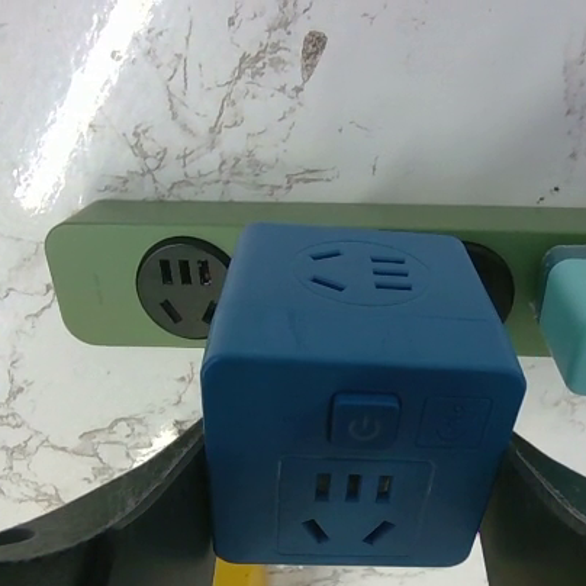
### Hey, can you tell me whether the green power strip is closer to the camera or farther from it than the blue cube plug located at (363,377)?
Farther.

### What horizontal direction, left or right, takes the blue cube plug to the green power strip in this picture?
Left.

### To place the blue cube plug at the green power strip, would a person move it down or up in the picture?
Up.

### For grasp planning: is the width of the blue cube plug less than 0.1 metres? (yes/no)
Yes.

